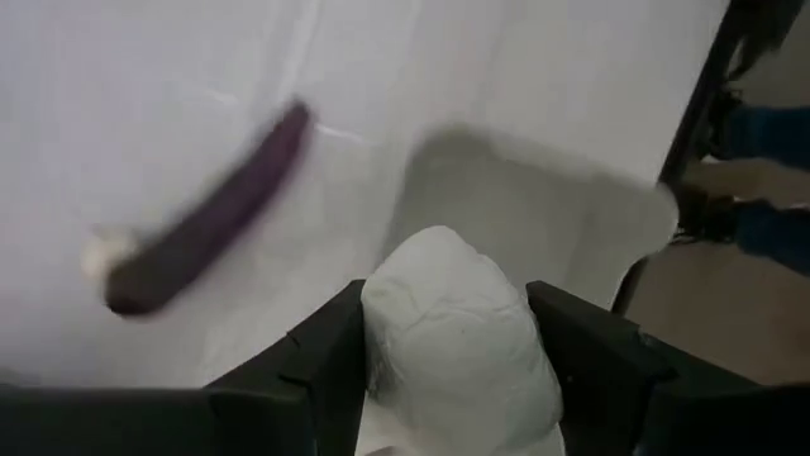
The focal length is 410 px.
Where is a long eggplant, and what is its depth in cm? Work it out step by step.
Location: (209, 221)
Endpoints: (112, 312), (308, 132)
Span in pixels = sqrt((308 - 112)^2 + (312 - 132)^2) = 266 px
Actual span ≈ 15.9 cm
Distance from the camera = focal length * actual span / span in pixels = 410 * 15.9 / 266 = 24.5 cm
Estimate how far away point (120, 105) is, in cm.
25.6
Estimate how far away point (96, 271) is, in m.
0.260
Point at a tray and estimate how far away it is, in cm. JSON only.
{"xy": [532, 209], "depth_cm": 28.5}
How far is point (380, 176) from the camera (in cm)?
27.4
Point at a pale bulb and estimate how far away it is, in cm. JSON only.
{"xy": [449, 322], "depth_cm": 8.4}
